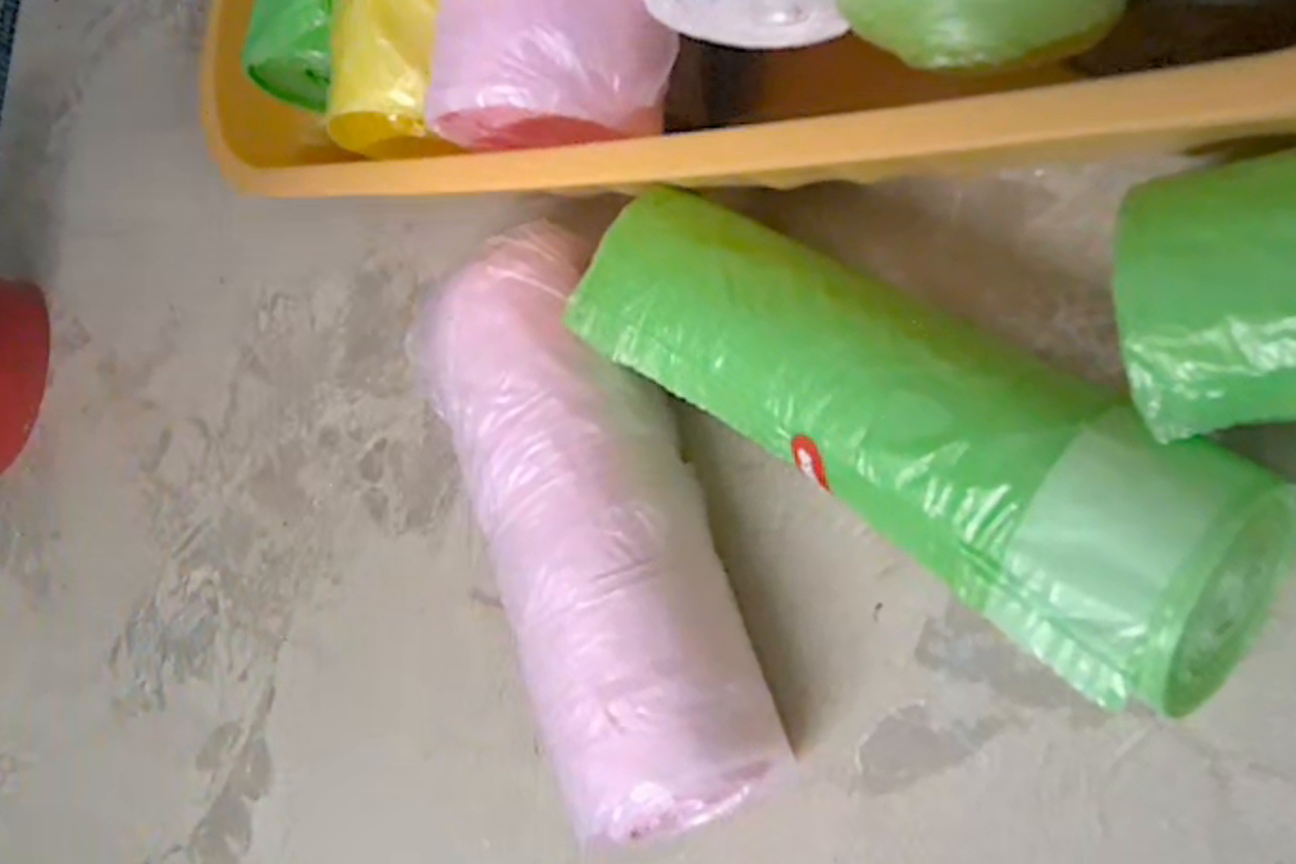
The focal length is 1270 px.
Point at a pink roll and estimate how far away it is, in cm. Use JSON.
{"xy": [643, 678], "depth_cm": 27.5}
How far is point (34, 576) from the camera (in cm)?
58.5
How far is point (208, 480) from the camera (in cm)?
49.5
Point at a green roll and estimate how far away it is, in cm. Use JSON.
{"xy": [1121, 544], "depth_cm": 21.0}
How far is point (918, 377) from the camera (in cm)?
24.6
